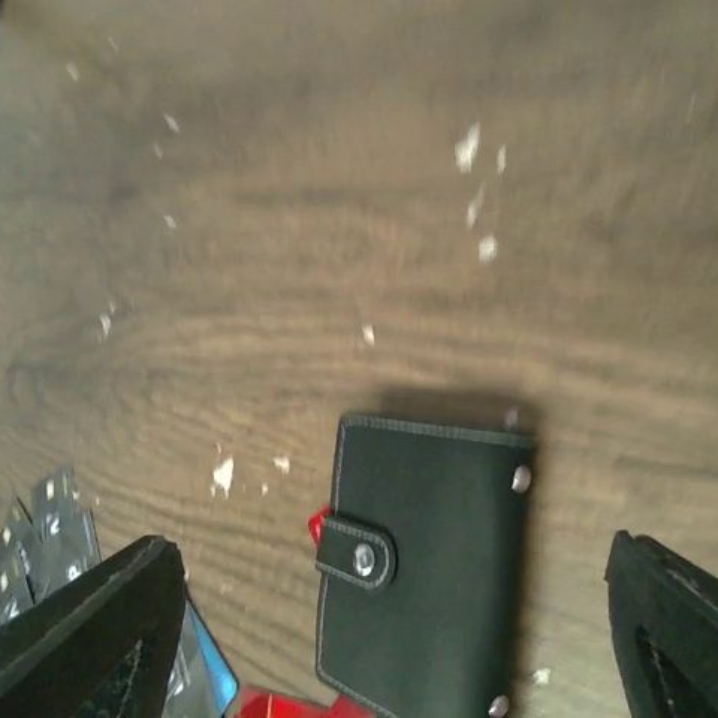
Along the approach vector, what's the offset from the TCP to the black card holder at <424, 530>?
8.6 centimeters more.
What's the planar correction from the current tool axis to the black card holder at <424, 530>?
Move 1.0 centimeters right and 6.8 centimeters down.
